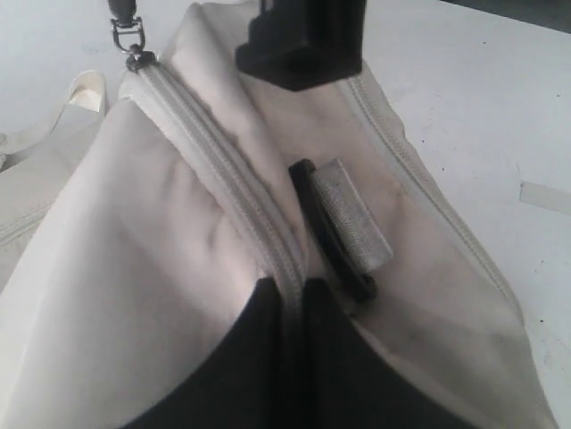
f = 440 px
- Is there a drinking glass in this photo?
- No, there is no drinking glass in view.
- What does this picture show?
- A close-up of a pale, soft fabric bag with zippers lying on a white surface, with dark gripper parts in front of it.
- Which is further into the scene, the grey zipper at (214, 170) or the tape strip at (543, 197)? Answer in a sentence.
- The tape strip is deeper.
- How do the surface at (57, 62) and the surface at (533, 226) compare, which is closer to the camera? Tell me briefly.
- Looks like the surface at (533, 226).
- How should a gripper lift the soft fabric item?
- Pinch a thick fold firmly.
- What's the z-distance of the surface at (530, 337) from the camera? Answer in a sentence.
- Its depth is about 290 millimeters.
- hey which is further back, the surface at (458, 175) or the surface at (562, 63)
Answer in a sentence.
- It's the surface at (562, 63).
